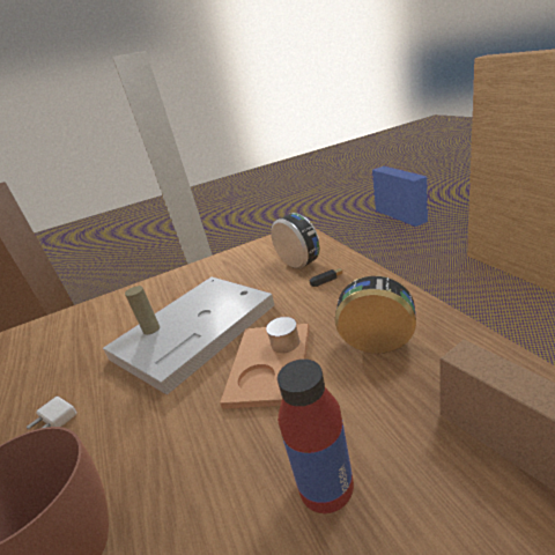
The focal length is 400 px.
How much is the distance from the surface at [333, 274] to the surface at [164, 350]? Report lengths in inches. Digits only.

10.0

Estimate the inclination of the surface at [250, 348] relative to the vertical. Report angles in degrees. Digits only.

90

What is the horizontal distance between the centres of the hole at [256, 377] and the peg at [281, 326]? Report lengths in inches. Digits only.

2.3

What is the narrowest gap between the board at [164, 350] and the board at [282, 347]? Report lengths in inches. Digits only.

0.3

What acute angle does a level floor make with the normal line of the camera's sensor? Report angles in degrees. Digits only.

29

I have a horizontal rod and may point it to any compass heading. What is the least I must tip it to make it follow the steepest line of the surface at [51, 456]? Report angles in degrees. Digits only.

85

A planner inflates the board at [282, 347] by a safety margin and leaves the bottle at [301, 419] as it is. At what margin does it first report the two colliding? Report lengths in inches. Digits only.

2.7

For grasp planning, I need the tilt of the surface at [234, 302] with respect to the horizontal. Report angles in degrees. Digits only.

0

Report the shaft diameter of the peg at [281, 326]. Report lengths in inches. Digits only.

1.4

